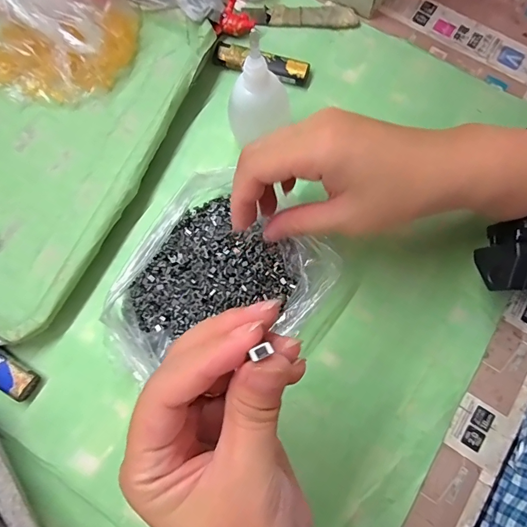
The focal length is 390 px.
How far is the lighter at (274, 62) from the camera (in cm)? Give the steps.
Opposite edges: (215, 52), (310, 76)
True size ~ 8.2 cm
Size in pixels = sqrt((310 - 215)**2 + (76 - 52)**2) = 98 px
Depth = focal length * true size / size in pixels = 390 * 8.2 / 98 = 32.6 cm
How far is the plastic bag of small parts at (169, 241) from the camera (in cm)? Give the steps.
Opposite edges: (262, 221), (140, 378)
True size ~ 13.3 cm
Size in pixels = sqrt((262 - 140)**2 + (378 - 221)**2) = 199 px
Depth = focal length * true size / size in pixels = 390 * 13.3 / 199 = 26.1 cm
